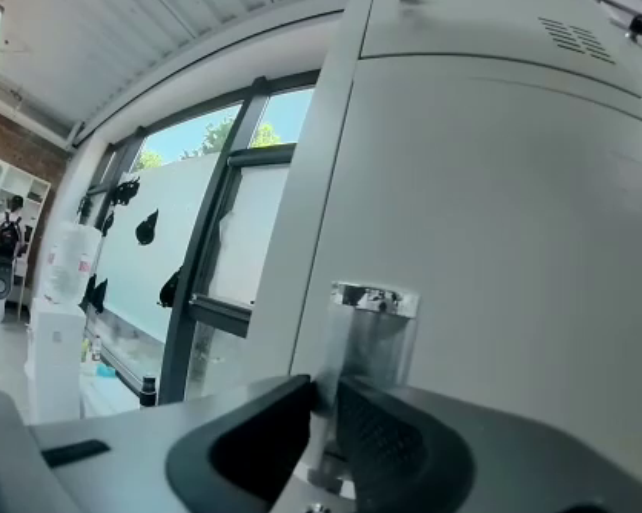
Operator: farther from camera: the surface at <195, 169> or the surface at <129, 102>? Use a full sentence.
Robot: Of the two, the surface at <195, 169> and the surface at <129, 102>, the farther is the surface at <129, 102>.
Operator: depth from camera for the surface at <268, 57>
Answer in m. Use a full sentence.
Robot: From the viewpoint of this photo, the surface at <268, 57> is 1.19 metres away.
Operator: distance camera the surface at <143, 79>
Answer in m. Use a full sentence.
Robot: The surface at <143, 79> lies at roughly 1.47 metres from the camera.
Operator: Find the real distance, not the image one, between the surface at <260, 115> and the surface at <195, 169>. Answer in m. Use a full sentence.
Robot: Going straight from the surface at <260, 115> to the surface at <195, 169> covers 0.56 metres.
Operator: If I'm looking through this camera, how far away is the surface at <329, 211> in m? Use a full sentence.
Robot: The distance from the camera to the surface at <329, 211> is 0.12 metres.
